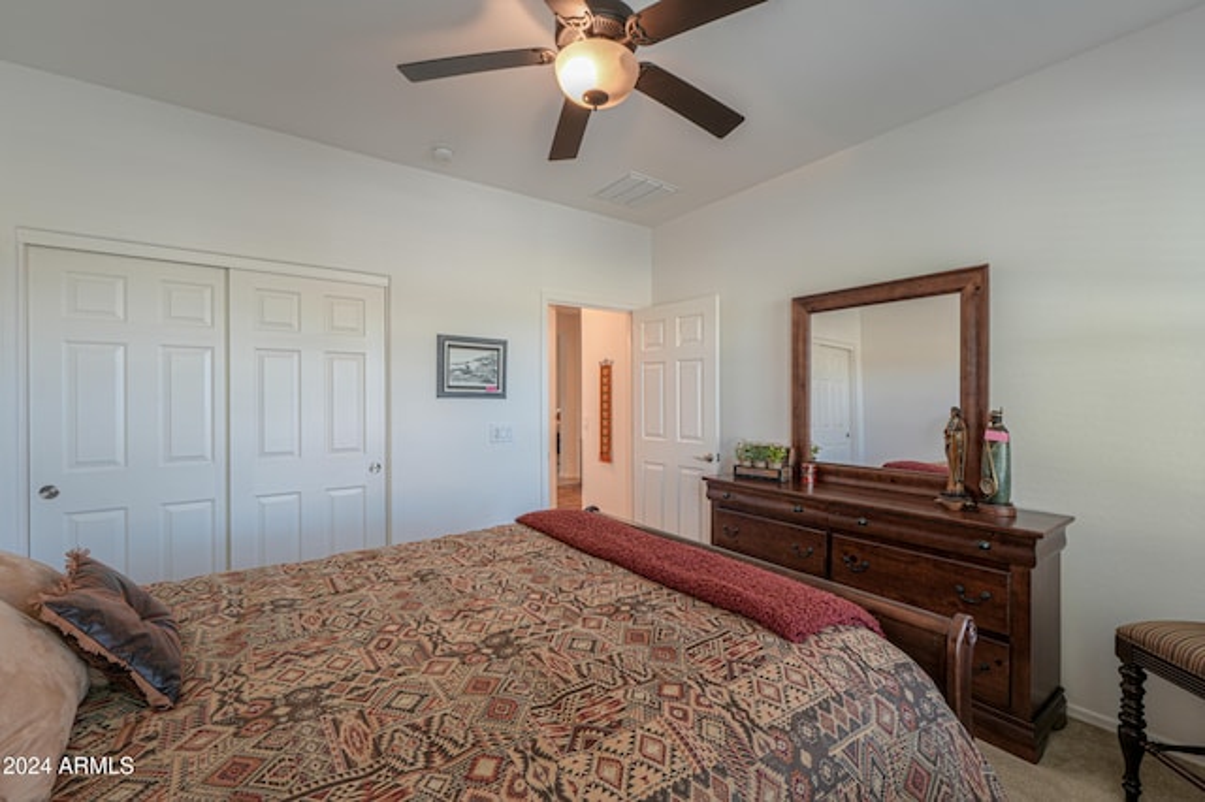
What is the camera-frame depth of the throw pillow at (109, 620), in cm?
102.8
